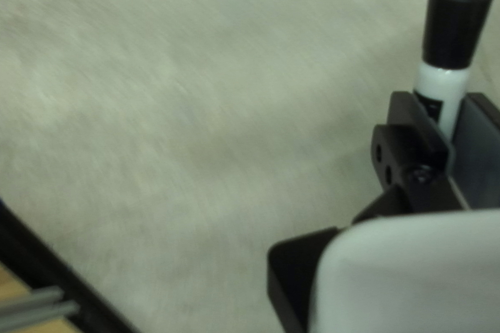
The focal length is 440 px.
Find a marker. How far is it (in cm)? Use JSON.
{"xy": [460, 1], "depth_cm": 12.8}
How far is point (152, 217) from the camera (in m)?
0.299
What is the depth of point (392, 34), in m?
0.231
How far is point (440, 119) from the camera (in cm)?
14.6
